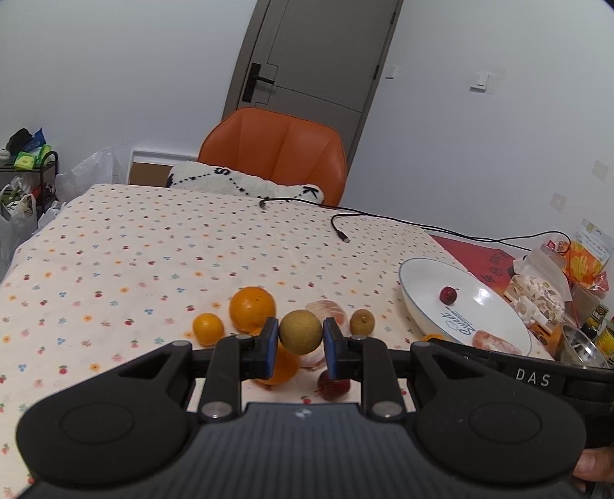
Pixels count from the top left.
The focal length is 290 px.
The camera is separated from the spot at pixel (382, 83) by 1.587 meters.
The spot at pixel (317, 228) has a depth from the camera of 0.489 meters.
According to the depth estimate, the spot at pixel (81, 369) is 0.142 meters from the camera.
